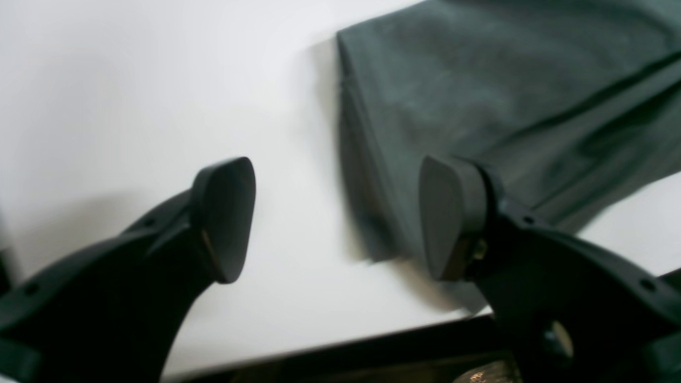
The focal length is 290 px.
> How far away from the viewer does the spot at <270, 93> sit? Roughly is fine.
It's roughly 22 centimetres from the lens.
> Depth to the spot at <17, 58>, please. Roughly is fine.
Its depth is about 25 centimetres.
> At what distance from the camera does the spot at <33, 55> appear? Roughly is fine.
It's 25 centimetres away.
